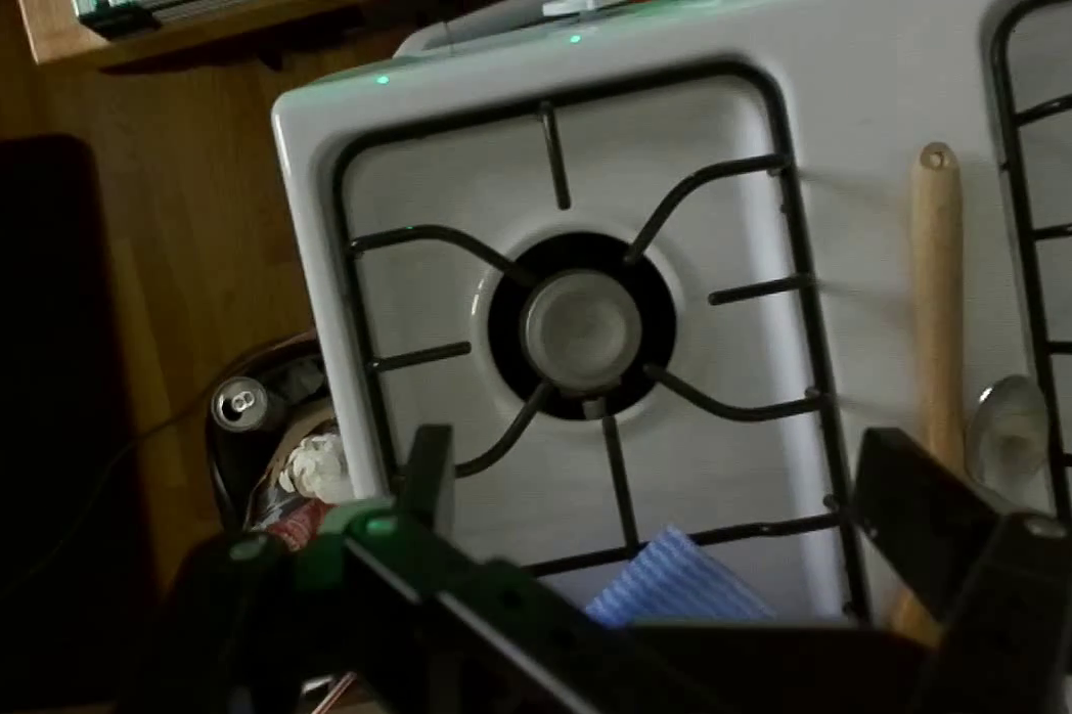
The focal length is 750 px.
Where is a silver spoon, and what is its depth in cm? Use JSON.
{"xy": [1009, 436], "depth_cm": 37.2}
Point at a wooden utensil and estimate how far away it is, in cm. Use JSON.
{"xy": [937, 308], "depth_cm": 36.6}
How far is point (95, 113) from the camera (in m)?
1.30
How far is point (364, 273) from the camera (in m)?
0.39
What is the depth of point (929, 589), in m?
0.13
